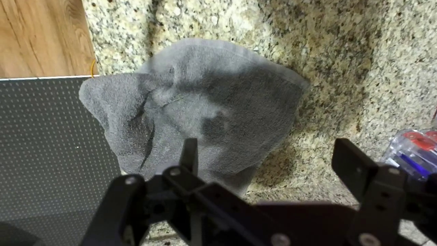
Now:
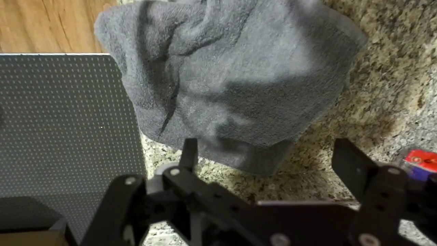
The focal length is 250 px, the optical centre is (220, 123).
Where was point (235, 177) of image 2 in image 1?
hidden
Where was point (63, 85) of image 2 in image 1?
[36, 108]
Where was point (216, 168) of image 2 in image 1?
hidden
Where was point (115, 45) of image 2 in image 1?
[98, 109]
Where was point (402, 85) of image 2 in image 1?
[342, 115]
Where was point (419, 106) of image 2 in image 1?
[358, 130]
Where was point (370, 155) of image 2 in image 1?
[323, 171]
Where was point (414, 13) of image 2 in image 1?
[344, 62]
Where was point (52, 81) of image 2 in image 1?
[25, 105]
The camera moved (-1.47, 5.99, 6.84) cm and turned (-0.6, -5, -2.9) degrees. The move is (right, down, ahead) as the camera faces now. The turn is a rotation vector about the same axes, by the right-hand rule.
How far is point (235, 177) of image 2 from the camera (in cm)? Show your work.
In image 1: hidden, so can't triangulate
Depth ≈ 51.2 cm
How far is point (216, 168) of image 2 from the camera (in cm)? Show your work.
In image 1: hidden, so can't triangulate
Depth ≈ 49.9 cm
